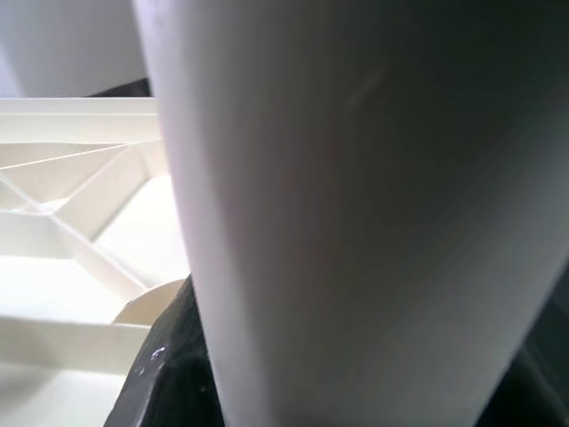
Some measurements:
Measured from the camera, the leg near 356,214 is 4.7 cm away.
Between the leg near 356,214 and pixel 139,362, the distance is 4.6 cm.
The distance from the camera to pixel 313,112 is 4.3 cm.
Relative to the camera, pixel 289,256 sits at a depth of 5.1 cm.
